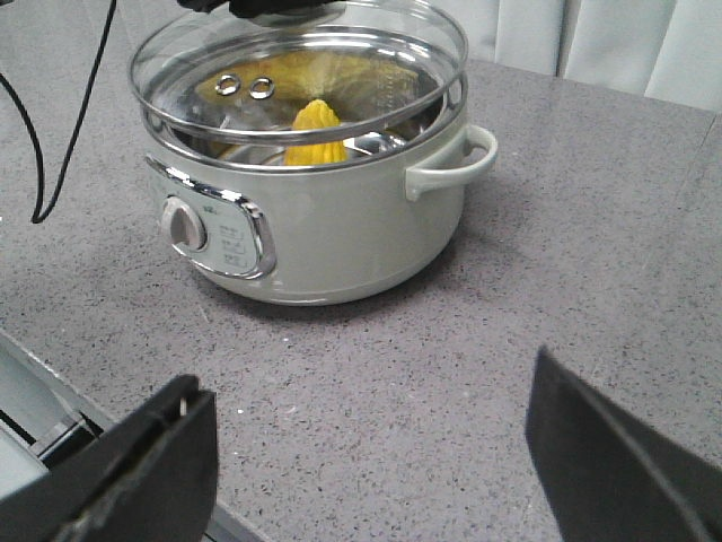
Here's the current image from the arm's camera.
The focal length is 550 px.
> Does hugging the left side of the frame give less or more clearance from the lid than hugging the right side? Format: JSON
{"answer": "less"}
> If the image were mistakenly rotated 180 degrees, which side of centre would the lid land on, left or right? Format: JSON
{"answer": "right"}
